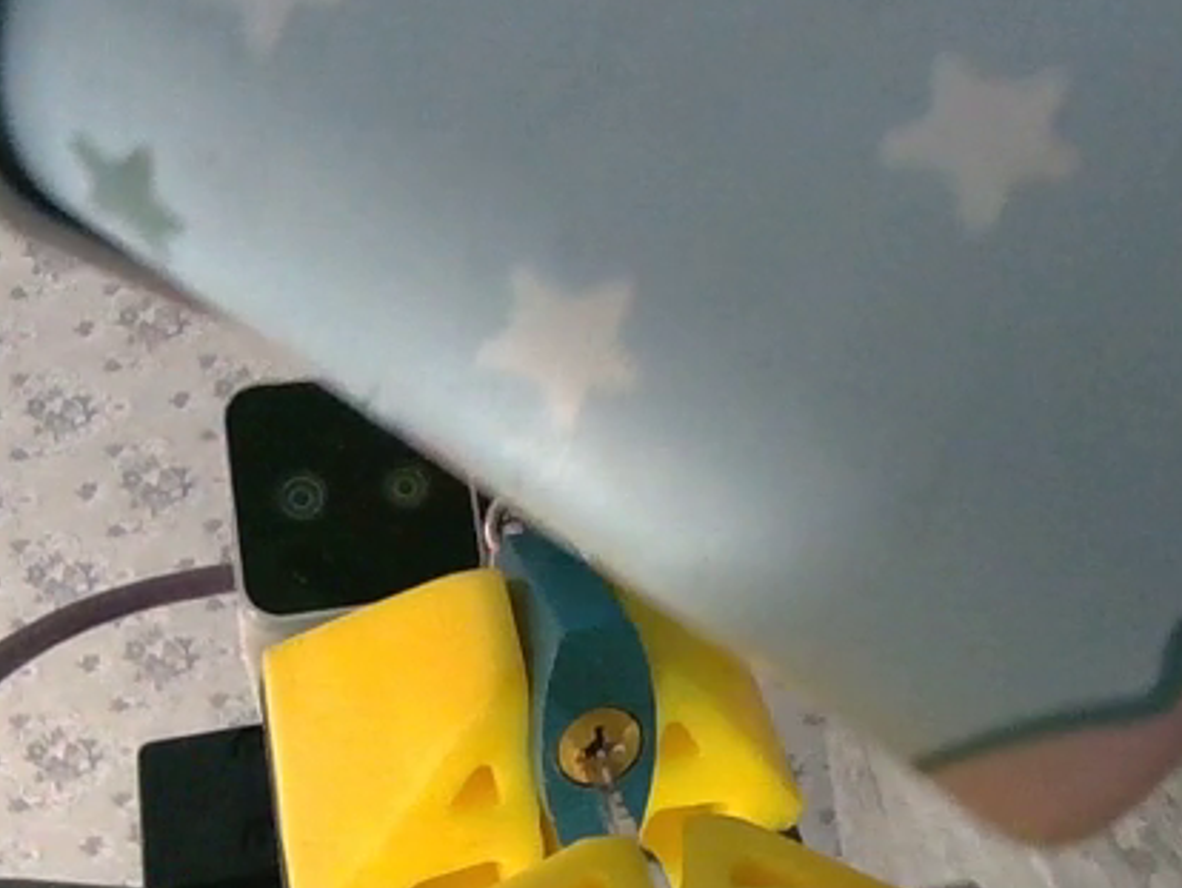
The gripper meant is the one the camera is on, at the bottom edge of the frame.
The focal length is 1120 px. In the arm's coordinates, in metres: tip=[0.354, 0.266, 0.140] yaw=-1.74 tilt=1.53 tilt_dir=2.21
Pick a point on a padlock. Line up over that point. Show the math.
Padlock: pixel (586, 649)
Going straight down, the gripper lands: right of the image
Offset right in the image: about -0.021 m
Offset up in the image: about -0.002 m
Image right, in the arm's axes = (cos(yaw), sin(yaw)) = (cos(-1.74), sin(-1.74)) = (-0.168, -0.986)
Image up, in the arm's axes = (-sin(yaw), cos(yaw)) = (0.986, -0.168)
Move = offset right * image right + offset up * image up = -0.021 * (-0.168, -0.986) + (-0.002) * (0.986, -0.168) = (0.002, 0.021) m
Goal = tip + move = (0.354, 0.266) + (0.002, 0.021) = (0.356, 0.287) m
Distance to move = sqrt(0.002^2 + 0.021^2) = 0.021 m
Lined up to begin with (within 0.02 m)? 0.021 >= 0.02, so no
